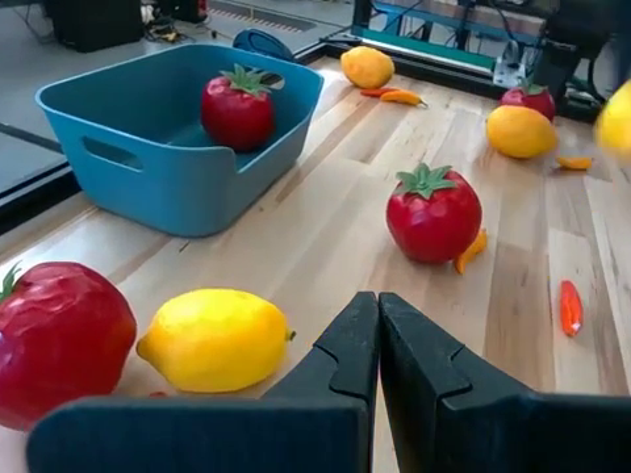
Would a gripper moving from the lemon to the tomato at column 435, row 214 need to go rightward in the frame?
yes
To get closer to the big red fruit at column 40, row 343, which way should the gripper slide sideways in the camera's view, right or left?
left
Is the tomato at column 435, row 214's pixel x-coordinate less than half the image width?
no
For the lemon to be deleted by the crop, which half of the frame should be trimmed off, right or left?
left
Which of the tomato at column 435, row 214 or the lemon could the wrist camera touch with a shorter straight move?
the lemon
